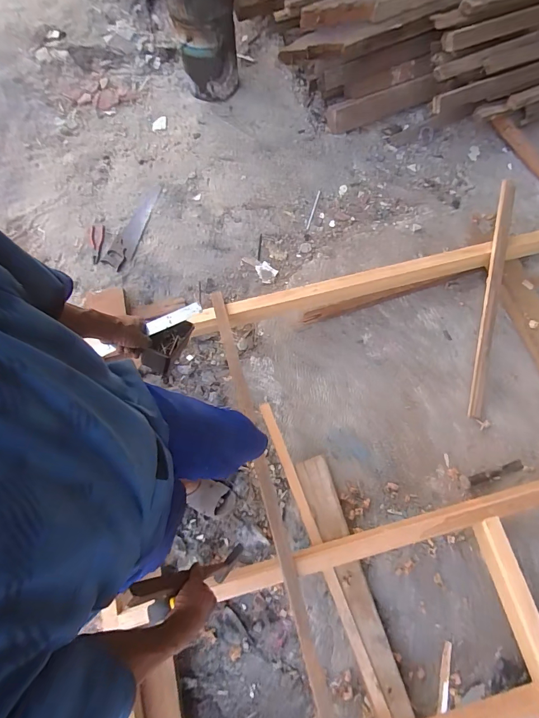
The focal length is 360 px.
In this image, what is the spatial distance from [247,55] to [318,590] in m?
2.40

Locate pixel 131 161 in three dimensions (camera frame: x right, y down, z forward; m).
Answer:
(-0.613, -0.878, 1.607)

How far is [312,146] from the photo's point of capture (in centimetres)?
174.2

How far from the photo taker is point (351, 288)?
4.475ft

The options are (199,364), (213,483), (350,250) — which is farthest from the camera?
(350,250)

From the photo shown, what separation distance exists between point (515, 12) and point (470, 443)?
1800 mm

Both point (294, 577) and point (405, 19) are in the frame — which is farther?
point (405, 19)

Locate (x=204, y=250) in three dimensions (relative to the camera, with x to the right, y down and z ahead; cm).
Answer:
(-28.2, -47.2, 157.3)

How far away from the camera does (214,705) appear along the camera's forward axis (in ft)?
3.76

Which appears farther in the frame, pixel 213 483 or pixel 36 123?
pixel 36 123

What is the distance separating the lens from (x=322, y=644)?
1.20 meters

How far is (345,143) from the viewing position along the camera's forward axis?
1.77 metres

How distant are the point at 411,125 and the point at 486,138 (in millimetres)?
387

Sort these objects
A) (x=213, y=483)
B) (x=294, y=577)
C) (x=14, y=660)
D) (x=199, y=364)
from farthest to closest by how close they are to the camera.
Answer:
1. (x=199, y=364)
2. (x=213, y=483)
3. (x=294, y=577)
4. (x=14, y=660)

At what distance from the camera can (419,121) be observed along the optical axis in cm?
181.5

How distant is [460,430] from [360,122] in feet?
4.76

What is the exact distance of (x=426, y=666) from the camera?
1167 millimetres

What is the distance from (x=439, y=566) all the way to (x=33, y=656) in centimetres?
135.8

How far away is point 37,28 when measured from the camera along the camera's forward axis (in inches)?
66.43

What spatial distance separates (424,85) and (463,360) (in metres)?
1.34

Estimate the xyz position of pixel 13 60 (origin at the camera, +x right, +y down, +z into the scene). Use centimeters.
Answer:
(-115.5, -135.2, 163.9)

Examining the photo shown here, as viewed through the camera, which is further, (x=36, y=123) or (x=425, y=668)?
(x=36, y=123)

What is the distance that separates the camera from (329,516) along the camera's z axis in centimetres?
123.9
